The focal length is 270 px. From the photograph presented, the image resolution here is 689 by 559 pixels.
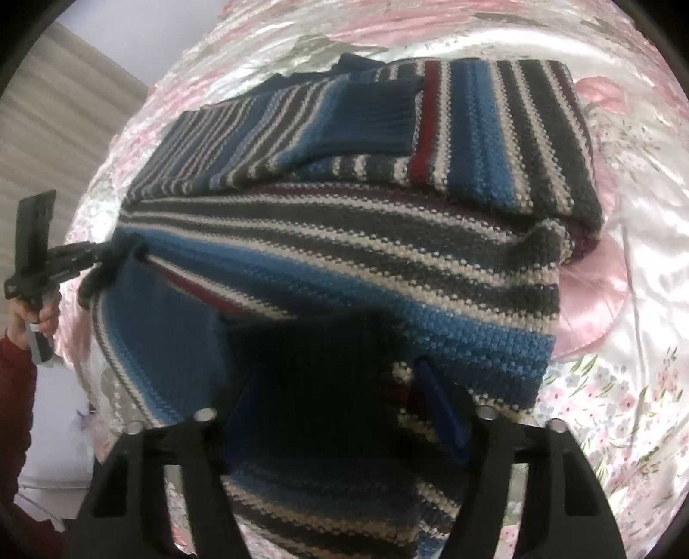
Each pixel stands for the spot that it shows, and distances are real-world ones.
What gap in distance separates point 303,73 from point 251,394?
1.189 ft

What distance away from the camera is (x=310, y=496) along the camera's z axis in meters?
0.100

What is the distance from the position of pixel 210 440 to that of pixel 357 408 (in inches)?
2.61

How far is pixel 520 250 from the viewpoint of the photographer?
0.099m

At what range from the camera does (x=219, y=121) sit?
0.264 m

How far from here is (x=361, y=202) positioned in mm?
153

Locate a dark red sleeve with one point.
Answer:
(15, 387)

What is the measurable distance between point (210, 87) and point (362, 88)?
1.298 feet

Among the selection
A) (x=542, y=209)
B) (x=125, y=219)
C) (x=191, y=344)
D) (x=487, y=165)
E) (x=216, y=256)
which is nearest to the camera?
(x=542, y=209)

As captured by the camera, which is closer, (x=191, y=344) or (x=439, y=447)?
(x=439, y=447)

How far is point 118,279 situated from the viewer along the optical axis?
220mm

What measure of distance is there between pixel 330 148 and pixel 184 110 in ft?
1.490

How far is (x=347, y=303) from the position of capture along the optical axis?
133mm

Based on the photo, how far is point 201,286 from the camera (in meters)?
0.186

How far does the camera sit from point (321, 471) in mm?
104

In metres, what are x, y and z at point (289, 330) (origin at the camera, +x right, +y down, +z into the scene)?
(-0.025, 0.017, 0.120)

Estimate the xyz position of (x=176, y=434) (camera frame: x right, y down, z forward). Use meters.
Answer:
(-0.051, 0.043, 0.060)

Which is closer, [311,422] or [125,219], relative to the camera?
[311,422]
